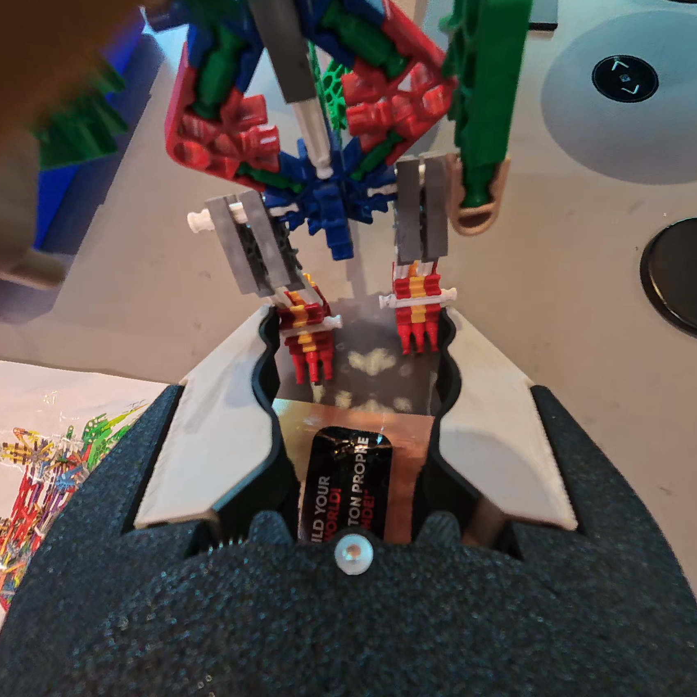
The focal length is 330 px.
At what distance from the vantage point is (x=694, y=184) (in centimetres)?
15.8

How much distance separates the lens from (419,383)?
0.487 feet

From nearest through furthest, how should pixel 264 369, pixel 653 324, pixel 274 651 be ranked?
pixel 274 651 < pixel 264 369 < pixel 653 324

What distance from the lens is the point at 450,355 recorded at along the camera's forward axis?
0.330ft

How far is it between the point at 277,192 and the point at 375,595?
0.090 m

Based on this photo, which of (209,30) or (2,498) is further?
(2,498)

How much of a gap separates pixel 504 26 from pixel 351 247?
0.065 metres

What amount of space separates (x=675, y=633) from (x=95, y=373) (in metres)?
0.205

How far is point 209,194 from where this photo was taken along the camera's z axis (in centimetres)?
18.5

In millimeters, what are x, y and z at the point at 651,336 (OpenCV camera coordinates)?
(137, -6, 143)

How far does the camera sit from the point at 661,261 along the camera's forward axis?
146 millimetres

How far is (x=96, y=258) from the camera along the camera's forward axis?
181 millimetres

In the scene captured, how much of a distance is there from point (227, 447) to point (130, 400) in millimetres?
111

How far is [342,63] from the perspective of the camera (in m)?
0.060

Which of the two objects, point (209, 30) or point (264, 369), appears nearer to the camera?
point (209, 30)

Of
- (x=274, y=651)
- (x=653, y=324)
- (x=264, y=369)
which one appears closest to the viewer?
(x=274, y=651)

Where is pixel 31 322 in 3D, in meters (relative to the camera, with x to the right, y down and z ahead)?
(-0.162, -0.014, 0.175)

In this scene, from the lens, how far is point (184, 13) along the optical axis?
0.051 m

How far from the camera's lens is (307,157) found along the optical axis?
81 millimetres

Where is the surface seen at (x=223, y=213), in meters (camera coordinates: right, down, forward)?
(-0.036, -0.039, 0.096)

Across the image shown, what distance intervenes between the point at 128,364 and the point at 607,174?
0.853 ft

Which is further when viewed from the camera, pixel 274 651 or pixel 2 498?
pixel 2 498

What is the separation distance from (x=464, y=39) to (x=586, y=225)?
149mm
